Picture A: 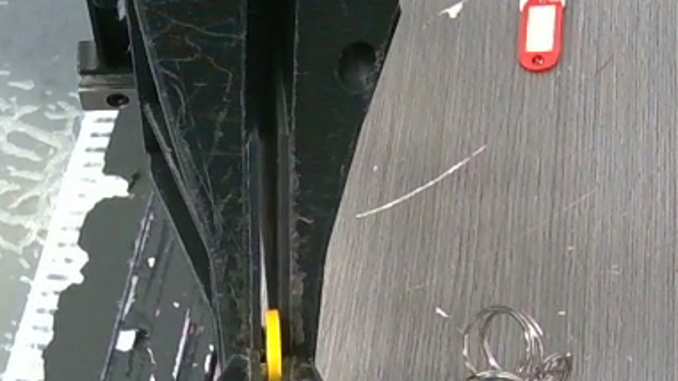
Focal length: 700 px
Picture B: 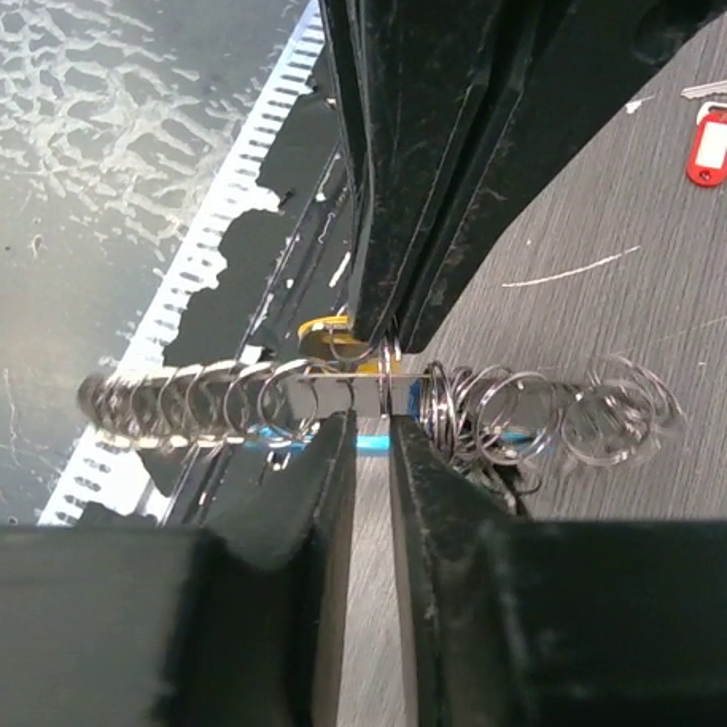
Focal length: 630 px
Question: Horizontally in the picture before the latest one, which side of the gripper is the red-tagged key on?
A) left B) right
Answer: B) right

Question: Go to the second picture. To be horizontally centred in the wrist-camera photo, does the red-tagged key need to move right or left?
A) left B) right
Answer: A) left

